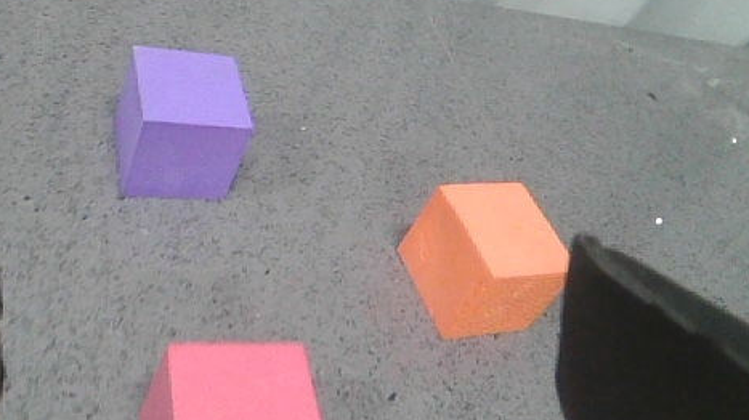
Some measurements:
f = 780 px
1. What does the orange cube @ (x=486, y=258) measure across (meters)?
0.080 meters
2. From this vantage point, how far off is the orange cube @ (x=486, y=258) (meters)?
0.402 meters
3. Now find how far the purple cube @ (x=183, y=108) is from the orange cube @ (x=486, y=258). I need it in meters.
0.175 meters
